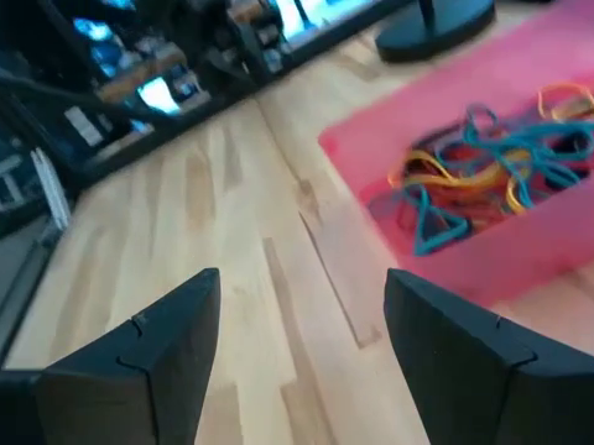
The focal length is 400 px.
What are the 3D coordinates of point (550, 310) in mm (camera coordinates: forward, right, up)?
(229, 139, -49)

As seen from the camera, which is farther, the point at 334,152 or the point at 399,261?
the point at 334,152

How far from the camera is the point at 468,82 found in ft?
1.174

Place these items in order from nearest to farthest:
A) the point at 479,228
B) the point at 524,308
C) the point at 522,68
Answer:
the point at 524,308 < the point at 479,228 < the point at 522,68

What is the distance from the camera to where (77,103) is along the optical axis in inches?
27.09

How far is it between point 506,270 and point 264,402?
0.167m

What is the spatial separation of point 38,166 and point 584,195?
30.50 inches

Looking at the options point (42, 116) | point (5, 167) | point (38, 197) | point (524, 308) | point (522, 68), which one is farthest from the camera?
point (5, 167)

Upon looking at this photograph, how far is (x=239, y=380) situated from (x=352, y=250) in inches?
5.19

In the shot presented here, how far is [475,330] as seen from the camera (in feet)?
0.237

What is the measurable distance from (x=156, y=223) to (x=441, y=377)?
19.37 inches

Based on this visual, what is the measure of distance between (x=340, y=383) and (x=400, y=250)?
109 mm

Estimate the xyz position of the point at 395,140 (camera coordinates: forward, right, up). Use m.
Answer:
(0.370, 0.088, 0.075)

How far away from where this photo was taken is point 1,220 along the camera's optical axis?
2.493 feet

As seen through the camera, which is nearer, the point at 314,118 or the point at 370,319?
the point at 370,319

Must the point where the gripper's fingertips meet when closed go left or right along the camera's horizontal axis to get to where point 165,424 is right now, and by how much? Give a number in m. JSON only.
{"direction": "left", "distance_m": 0.025}

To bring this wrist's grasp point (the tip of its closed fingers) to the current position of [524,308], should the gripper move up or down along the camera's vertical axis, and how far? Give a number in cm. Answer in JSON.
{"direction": "down", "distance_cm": 3.1}

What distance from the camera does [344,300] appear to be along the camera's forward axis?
295mm

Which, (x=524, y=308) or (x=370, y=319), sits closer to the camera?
(x=524, y=308)

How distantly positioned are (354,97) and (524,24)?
22.8 centimetres

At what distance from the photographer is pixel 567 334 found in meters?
0.217

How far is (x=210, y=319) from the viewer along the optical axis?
0.304ft

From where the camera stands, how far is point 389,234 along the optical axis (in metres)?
0.323

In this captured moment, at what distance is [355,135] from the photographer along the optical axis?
35.9 cm

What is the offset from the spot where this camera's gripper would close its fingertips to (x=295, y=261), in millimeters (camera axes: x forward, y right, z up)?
(239, -6, -15)

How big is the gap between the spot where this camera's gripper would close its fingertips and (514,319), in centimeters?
17.6

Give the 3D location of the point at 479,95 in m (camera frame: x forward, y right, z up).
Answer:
(0.365, 0.161, 0.113)
